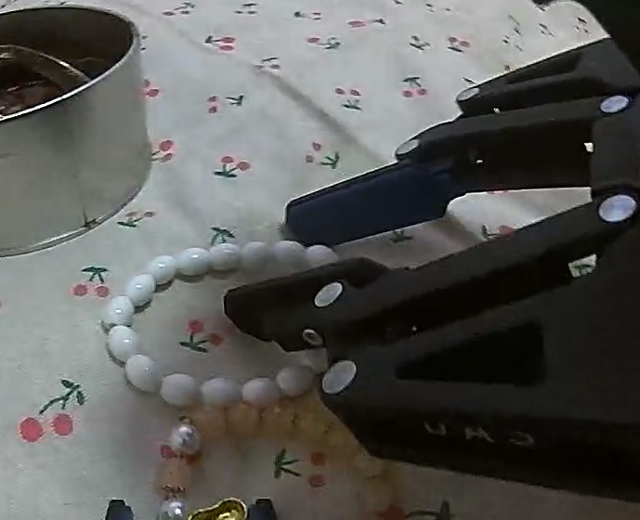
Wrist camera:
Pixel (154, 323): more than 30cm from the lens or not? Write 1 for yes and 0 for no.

0

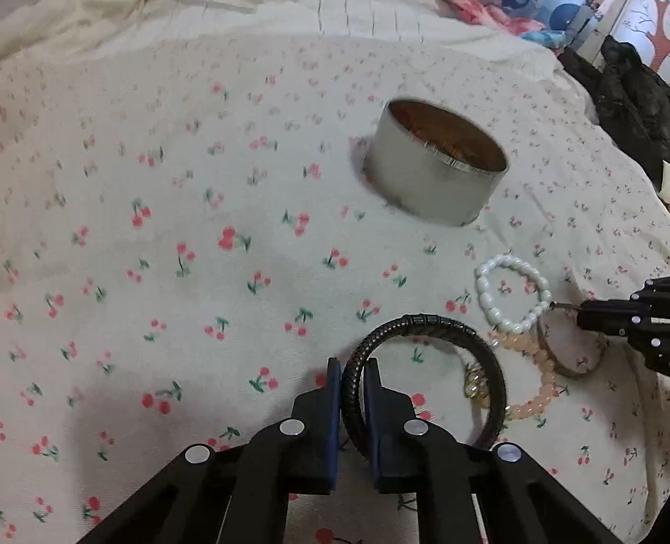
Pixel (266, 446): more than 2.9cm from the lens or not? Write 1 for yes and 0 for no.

1

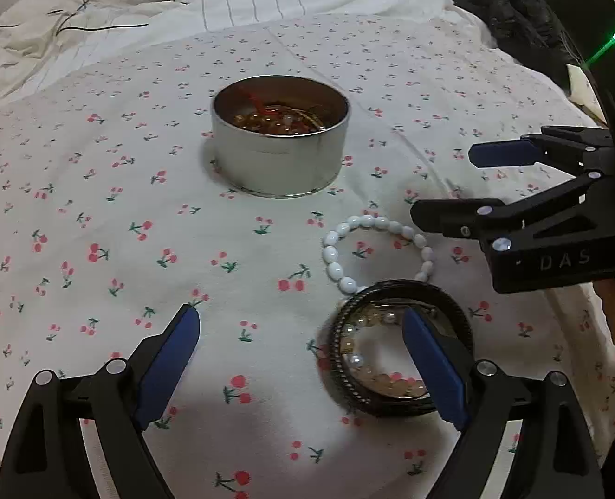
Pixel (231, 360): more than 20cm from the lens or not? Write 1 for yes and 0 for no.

0

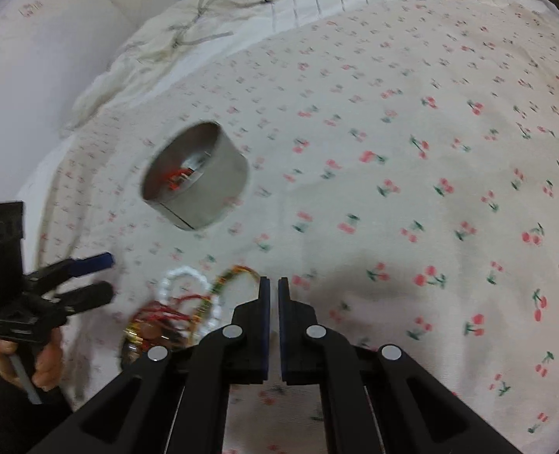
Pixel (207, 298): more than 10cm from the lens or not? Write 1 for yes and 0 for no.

1

